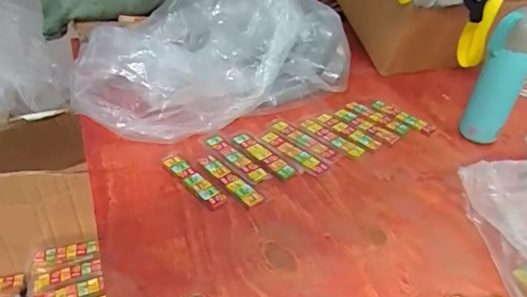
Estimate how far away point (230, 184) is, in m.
0.57
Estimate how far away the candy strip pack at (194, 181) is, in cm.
57.3
